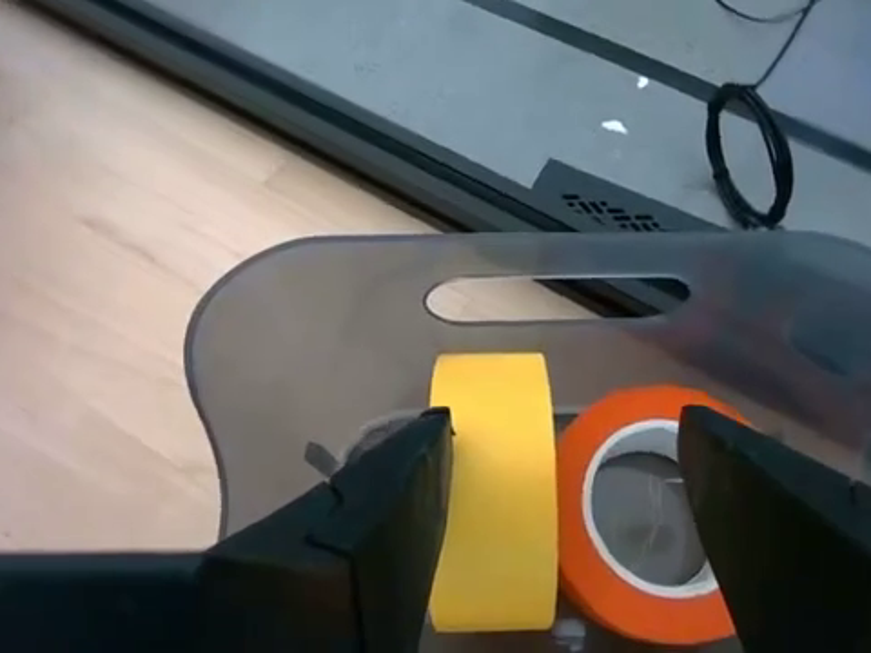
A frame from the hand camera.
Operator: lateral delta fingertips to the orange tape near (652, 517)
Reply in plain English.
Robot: 2.9 cm right to line up with the orange tape near (652, 517).
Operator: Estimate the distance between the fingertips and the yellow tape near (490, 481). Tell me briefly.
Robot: roughly 1.7 cm
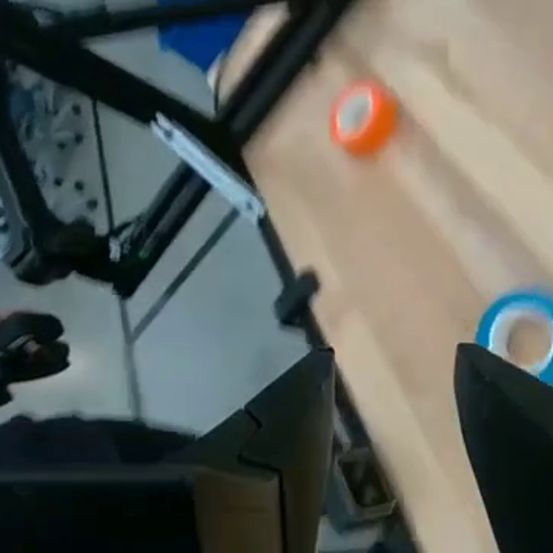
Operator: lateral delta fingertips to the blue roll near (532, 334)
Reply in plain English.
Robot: 10.5 cm right to line up with the blue roll near (532, 334).
